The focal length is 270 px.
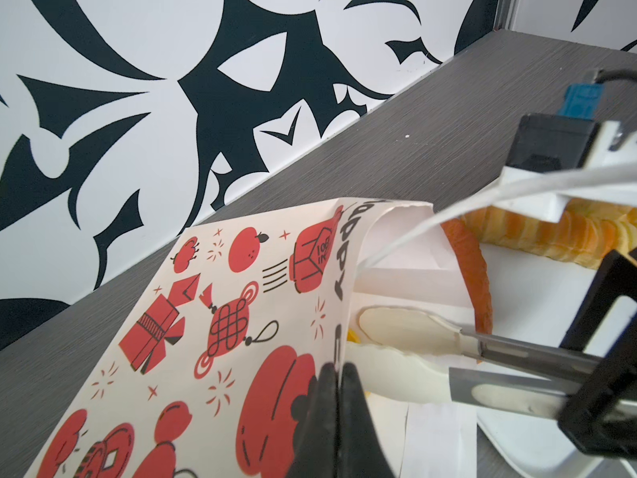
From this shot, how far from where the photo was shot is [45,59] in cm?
29.9

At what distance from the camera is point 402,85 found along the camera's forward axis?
1.836 ft

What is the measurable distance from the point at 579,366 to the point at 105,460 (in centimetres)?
26.9

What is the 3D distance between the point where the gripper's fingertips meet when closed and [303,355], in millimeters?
29

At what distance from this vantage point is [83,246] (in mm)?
425

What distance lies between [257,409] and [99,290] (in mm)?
437

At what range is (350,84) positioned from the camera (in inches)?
19.61

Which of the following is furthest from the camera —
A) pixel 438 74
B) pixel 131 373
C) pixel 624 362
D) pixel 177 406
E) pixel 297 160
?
pixel 438 74

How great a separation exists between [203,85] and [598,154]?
43.3 centimetres

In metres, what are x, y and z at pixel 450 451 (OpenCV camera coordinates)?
(0.104, 0.156, 0.207)

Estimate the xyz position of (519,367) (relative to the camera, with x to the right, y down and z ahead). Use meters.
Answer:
(0.114, 0.068, 0.146)

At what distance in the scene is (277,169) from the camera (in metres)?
0.517

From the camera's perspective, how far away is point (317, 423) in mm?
70

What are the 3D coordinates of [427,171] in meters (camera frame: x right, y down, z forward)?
(0.168, -0.098, 0.394)

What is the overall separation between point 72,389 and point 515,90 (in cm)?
78.0

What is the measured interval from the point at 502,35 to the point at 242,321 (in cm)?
76.6

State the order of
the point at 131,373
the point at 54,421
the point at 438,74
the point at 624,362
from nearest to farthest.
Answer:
the point at 624,362
the point at 131,373
the point at 54,421
the point at 438,74

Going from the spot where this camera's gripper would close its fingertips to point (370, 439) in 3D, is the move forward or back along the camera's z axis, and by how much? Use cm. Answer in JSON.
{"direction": "back", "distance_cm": 3.1}

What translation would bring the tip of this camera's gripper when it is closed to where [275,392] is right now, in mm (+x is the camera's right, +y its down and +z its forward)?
(-24, 16, 27)

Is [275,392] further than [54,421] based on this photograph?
No

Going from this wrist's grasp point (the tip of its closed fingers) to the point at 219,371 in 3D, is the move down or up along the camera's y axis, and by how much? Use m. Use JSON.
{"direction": "down", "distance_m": 0.021}

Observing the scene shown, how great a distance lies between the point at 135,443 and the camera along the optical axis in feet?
0.534

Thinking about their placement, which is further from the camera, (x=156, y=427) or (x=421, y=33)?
(x=421, y=33)

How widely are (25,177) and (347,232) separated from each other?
17.29 inches

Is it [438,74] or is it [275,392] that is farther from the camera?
[438,74]

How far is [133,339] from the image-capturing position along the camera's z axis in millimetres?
226

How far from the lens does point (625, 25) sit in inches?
17.52
